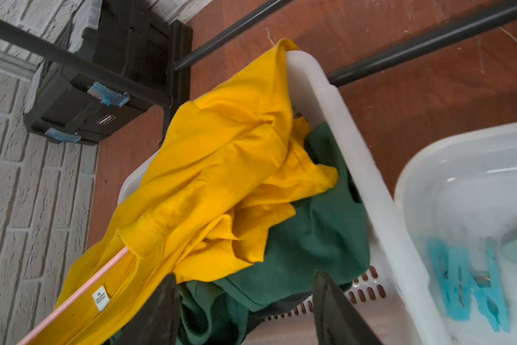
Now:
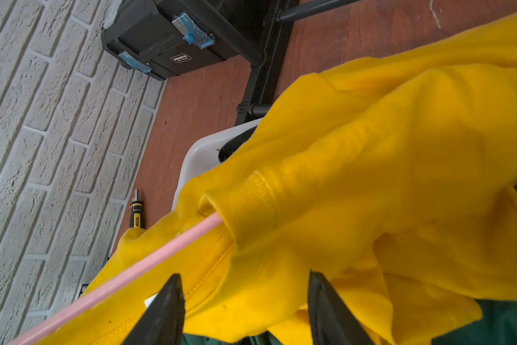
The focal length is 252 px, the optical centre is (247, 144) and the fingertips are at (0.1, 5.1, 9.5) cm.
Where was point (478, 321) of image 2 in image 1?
[295, 216]
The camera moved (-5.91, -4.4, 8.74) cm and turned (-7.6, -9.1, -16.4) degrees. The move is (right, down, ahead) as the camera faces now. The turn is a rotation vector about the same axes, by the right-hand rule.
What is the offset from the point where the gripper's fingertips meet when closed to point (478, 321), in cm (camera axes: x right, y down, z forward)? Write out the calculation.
Match in image 1: (295, 216)
Lens distortion: small
With the camera's turn undone = (295, 216) rotated by (7.6, 9.1, 16.4) degrees = (317, 200)
Shift in x = 317 - 478 = -161 px
Pixels from centre = 317 - 247 = 70 px
Depth = (focal length * move right - pixels from centre * move ahead) / shift = (252 * (-5.91) - 70 * 8.74) / (-161) = (-1489.32 - 611.8) / (-161) = -2101.12 / (-161) = 13.1 cm
Right of the camera ≈ 12.0 cm
Down from the camera ≈ 8.6 cm
Offset = (right, down, depth) - fingertips = (12.0, 8.6, 13.1) - (0.1, 5.1, 9.5) = (11.9, 3.5, 3.6) cm
Between the fingers? no
